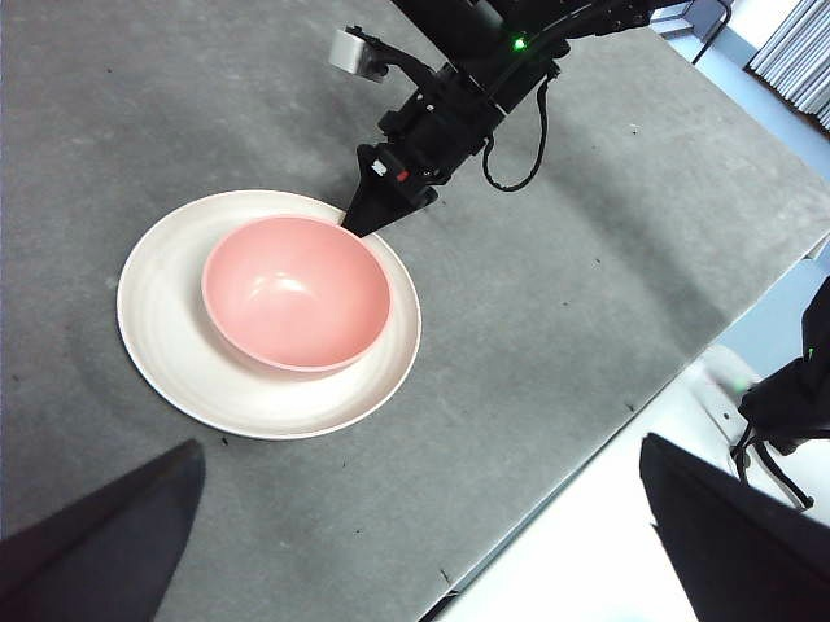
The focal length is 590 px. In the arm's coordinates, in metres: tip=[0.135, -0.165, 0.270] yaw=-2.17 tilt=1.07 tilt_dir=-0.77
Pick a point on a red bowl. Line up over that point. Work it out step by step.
Red bowl: pixel (296, 292)
Spot straight below the gripper: below the picture
Offset right in the picture ≈ -0.028 m
Offset up in the picture ≈ 0.234 m
Picture right, in the arm's axes = (cos(yaw), sin(yaw)) = (cos(-2.17), sin(-2.17)) = (-0.564, -0.826)
Picture up, in the arm's axes = (-sin(yaw), cos(yaw)) = (0.826, -0.564)
Move = offset right × picture right + offset up × picture up = -0.028 × (-0.564, -0.826) + 0.234 × (0.826, -0.564) = (0.209, -0.109) m
Goal = tip + move = (0.135, -0.165) + (0.209, -0.109) = (0.344, -0.274) m
Length of the move = √(0.209² + (-0.109)²) = 0.236 m
Lined up before the move (within 0.02 m)? 0.236 ≥ 0.02, so no
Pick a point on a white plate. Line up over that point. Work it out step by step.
White plate: pixel (162, 350)
Spot straight below the gripper: below the picture
Offset right in the picture ≈ -0.103 m
Offset up in the picture ≈ 0.165 m
Picture right, in the arm's axes = (cos(yaw), sin(yaw)) = (cos(-2.17), sin(-2.17)) = (-0.564, -0.826)
Picture up, in the arm's axes = (-sin(yaw), cos(yaw)) = (0.826, -0.564)
Move = offset right × picture right + offset up × picture up = -0.103 × (-0.564, -0.826) + 0.165 × (0.826, -0.564) = (0.194, -0.008) m
Goal = tip + move = (0.135, -0.165) + (0.194, -0.008) = (0.329, -0.173) m
Length of the move = √(0.194² + (-0.008)²) = 0.194 m
Lined up before the move (within 0.02 m)? 0.194 ≥ 0.02, so no
